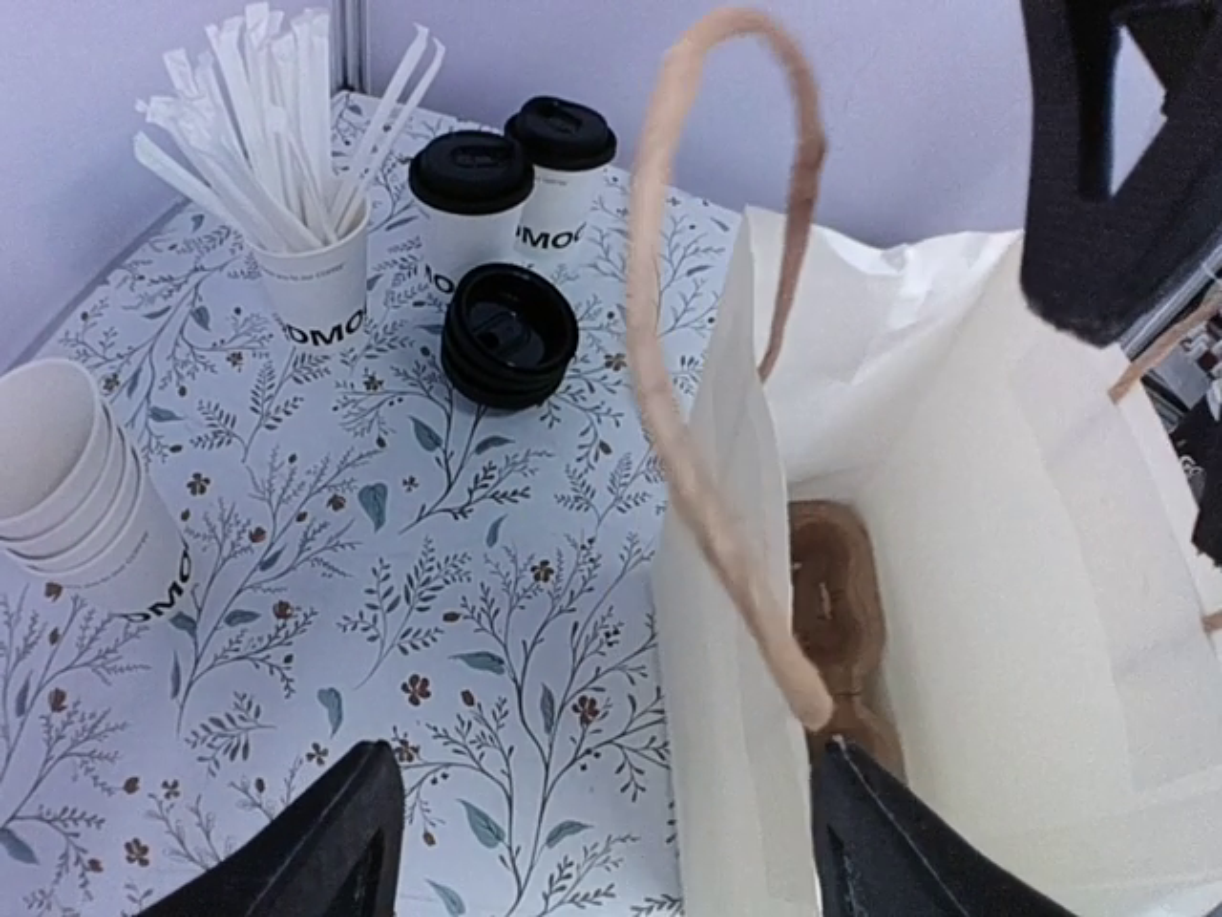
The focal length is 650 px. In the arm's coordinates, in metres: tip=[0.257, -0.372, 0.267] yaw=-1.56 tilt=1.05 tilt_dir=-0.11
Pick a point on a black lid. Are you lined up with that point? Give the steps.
Black lid: pixel (472, 172)
Where the gripper would land, going straight down: (510, 816)
Error right in the image ≈ -0.064 m
Error up in the image ≈ 0.368 m
Image right, in the arm's axes = (cos(yaw), sin(yaw)) = (cos(-1.56), sin(-1.56)) = (0.011, -1.000)
Image up, in the arm's axes = (-sin(yaw), cos(yaw)) = (1.000, 0.011)
Move = error right · image right + error up · image up = -0.064 · (0.011, -1.000) + 0.368 · (1.000, 0.011) = (0.367, 0.068) m
Target = tip + move = (0.257, -0.372) + (0.367, 0.068) = (0.624, -0.304) m
Length of the move = √(0.367² + 0.068²) = 0.373 m
Lined up (within 0.02 m)? 0.373 ≥ 0.02, so no
